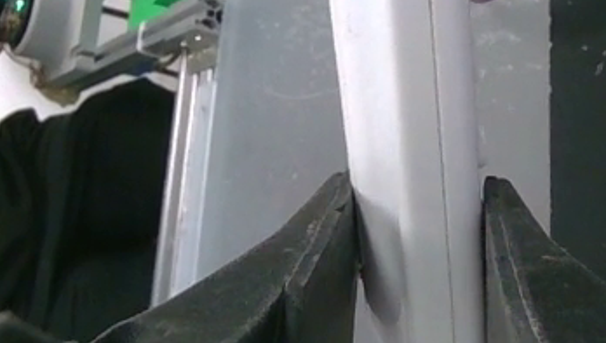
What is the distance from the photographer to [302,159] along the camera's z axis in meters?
0.571

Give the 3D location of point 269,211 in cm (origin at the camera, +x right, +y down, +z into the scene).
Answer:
(-2.3, 2.9, 59.8)

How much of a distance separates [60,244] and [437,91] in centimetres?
97.4

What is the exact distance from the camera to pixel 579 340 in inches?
2.77

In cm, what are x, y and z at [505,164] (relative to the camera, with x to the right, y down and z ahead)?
(11.1, -0.3, 40.2)

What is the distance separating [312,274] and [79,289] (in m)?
0.961

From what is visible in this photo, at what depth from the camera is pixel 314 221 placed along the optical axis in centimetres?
11.7

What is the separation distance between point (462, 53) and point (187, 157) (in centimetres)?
63.4

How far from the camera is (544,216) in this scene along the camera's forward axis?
0.375 metres

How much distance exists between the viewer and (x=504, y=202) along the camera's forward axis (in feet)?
0.397

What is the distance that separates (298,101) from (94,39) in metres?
0.421

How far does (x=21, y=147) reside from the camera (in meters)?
1.098

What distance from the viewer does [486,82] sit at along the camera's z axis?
1.382 ft

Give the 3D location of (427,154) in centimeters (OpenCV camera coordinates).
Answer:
(2.0, -0.3, 11.8)

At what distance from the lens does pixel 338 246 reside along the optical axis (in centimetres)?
11.2

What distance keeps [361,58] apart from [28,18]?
0.873 meters

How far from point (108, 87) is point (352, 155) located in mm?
998

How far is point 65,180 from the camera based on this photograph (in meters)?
1.046
